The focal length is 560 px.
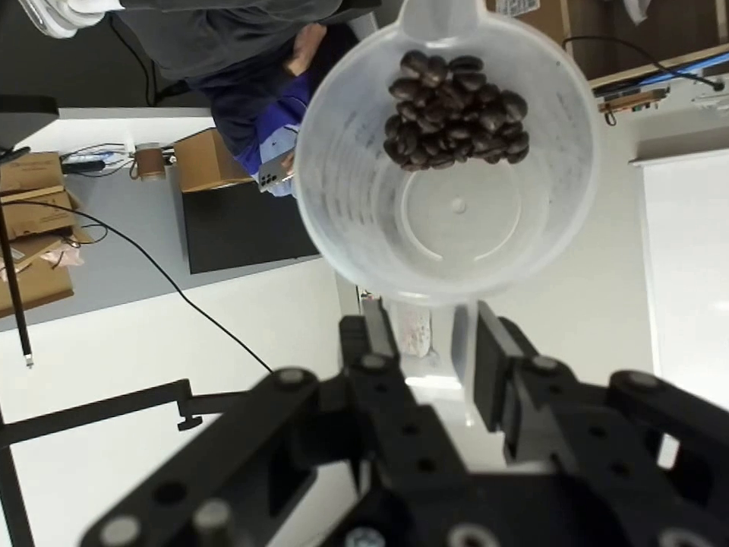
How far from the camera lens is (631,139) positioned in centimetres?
178.7

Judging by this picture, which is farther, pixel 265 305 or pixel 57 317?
pixel 265 305

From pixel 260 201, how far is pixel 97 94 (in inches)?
37.73

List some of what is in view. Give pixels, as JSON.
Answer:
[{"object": "jug", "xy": [449, 189]}]

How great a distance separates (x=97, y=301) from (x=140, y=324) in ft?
0.656

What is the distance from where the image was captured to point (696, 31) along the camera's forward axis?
140.9 centimetres

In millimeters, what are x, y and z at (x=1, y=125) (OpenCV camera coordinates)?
(-315, -129, 459)

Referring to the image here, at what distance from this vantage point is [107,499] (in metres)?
2.146

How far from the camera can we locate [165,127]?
5.143 feet

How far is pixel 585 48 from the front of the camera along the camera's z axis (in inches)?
60.10

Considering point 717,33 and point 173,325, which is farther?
point 173,325

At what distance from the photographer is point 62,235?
1753mm

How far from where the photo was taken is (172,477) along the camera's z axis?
0.089 meters

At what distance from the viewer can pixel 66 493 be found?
2029 millimetres

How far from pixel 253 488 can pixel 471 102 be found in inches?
5.11

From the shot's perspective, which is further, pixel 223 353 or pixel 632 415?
pixel 223 353

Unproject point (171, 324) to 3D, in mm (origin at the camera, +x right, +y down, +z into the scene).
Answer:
(-802, 213, 2251)

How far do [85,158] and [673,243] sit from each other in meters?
1.890
